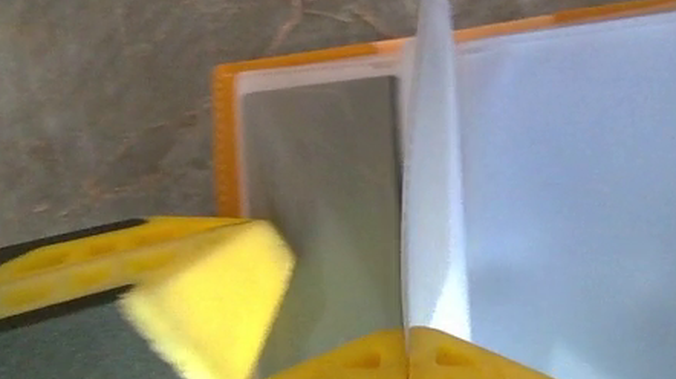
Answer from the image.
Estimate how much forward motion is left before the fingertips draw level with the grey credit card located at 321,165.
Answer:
6.0cm
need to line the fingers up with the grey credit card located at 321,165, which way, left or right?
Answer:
Left
